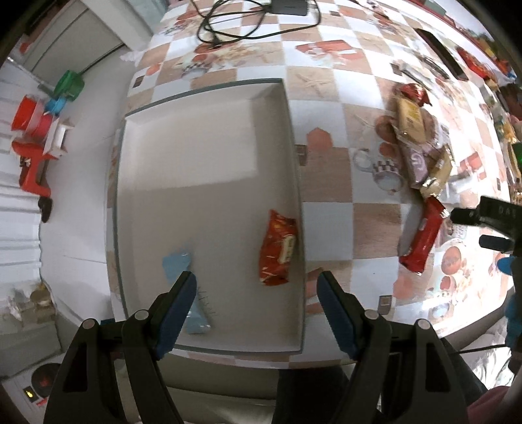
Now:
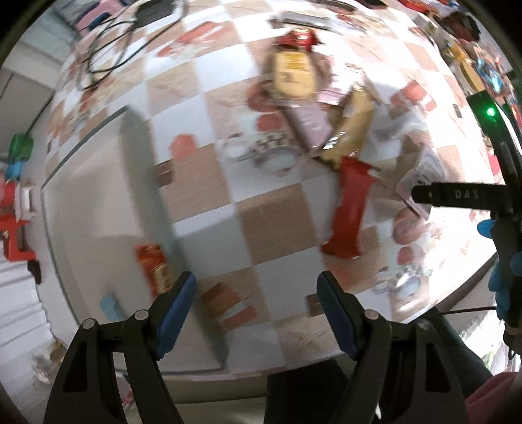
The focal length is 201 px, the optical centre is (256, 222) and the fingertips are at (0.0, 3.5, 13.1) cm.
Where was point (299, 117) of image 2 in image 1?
[411, 156]
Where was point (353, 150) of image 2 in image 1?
[437, 193]
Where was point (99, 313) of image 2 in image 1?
[156, 271]
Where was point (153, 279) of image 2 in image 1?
[278, 246]
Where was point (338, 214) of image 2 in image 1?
[418, 236]
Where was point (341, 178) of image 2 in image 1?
[425, 210]
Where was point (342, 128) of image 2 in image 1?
[433, 175]
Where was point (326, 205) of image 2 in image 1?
[411, 227]
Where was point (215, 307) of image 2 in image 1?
[307, 289]
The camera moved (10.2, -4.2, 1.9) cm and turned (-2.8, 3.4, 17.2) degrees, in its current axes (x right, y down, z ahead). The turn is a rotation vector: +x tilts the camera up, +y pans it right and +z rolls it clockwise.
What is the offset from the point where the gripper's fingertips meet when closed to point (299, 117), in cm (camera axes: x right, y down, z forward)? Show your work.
Match in image 1: (411, 156)
Lens distortion: too large to triangulate
Depth ≈ 16.5 cm
Right of the camera ≈ 4.0 cm
Down from the camera ≈ -9.7 cm
From the fingertips = (right, down, depth) - fingertips = (4.0, -9.7, 16.5) - (0.0, 3.5, 13.1) = (4.0, -13.2, 3.4) cm
Would the fingertips close on that exact spot? no
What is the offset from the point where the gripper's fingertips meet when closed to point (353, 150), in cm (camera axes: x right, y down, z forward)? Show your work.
Match in image 1: (437, 193)
Lens distortion: too large to triangulate
Depth ≈ 16.4 cm
Right of the camera ≈ 9.0 cm
Down from the camera ≈ -6.8 cm
From the fingertips = (right, down, depth) - fingertips = (9.0, -6.8, 16.4) - (0.0, 3.5, 13.1) = (9.0, -10.3, 3.3) cm
Would the fingertips close on that exact spot? no
